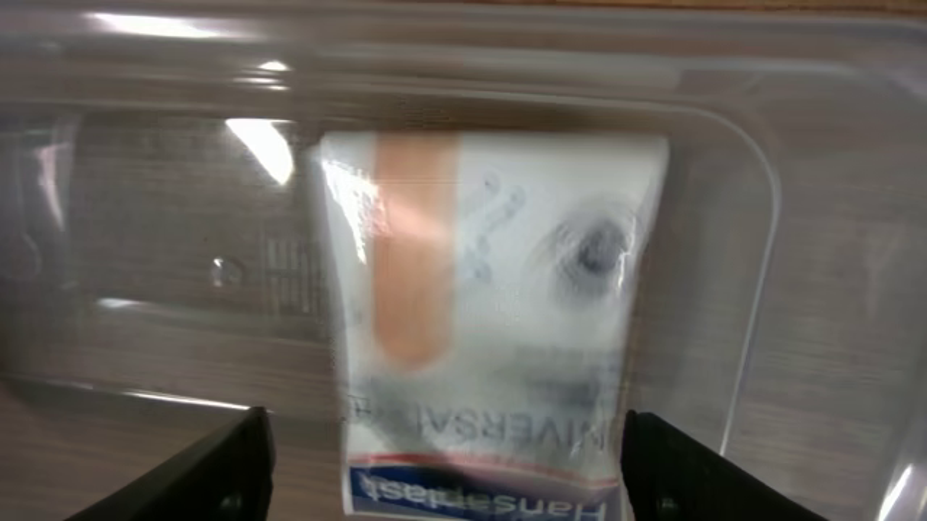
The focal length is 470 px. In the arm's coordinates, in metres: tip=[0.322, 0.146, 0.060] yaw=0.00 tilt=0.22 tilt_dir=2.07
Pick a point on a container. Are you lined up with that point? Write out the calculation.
Container: at (168, 323)
Going straight down, the gripper lands at: (470, 369)
Error right in the image ≈ -0.122 m
Error up in the image ≈ -0.011 m (as if seen from straight overhead; perspective puts the point's pixel above the landing spot)
Image right, in the arm's axes = (cos(yaw), sin(yaw)) = (cos(0.00), sin(0.00)) = (1.000, 0.000)
Image up, in the arm's axes = (-sin(yaw), cos(yaw)) = (0.000, 1.000)
Move = error right · image right + error up · image up = -0.122 · (1.000, 0.000) + (-0.011) · (0.000, 1.000) = (-0.122, -0.011) m
Goal = tip + move = (0.322, 0.146) + (-0.122, -0.011) = (0.200, 0.135) m
Length of the move = √((-0.122)² + (-0.011)²) = 0.122 m
Lined up (within 0.02 m)? 0.122 ≥ 0.02, so no
